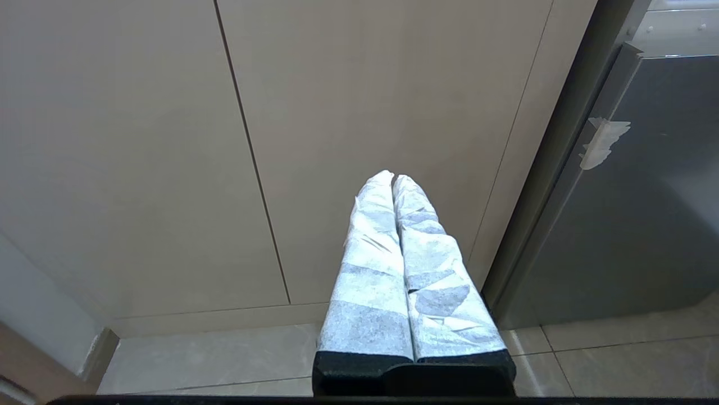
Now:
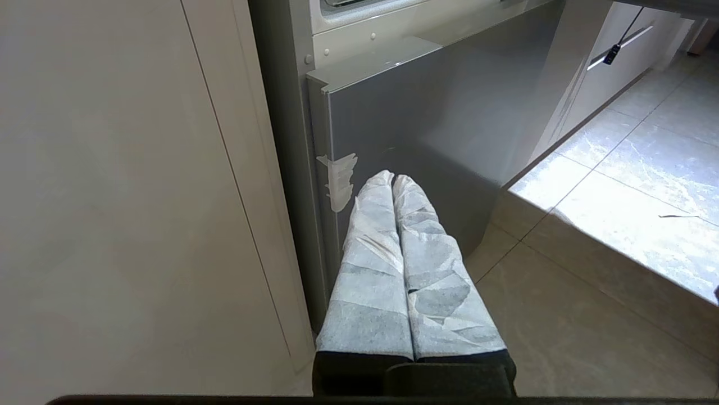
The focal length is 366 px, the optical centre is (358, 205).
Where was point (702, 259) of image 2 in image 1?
out of view
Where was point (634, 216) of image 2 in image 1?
out of view
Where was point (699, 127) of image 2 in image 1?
out of view
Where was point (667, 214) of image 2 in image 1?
out of view
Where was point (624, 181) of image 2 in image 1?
out of view
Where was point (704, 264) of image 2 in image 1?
out of view
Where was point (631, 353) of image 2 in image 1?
out of view
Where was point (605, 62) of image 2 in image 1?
out of view
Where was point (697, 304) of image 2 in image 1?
out of view
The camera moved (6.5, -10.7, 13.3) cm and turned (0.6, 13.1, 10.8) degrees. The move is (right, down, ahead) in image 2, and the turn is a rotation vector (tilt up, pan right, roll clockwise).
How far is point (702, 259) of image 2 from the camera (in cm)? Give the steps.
Same point in image 1: out of view, so can't triangulate
Estimated depth: about 122.4 cm
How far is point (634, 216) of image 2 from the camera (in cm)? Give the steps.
Same point in image 1: out of view, so can't triangulate
Estimated depth: about 137.0 cm
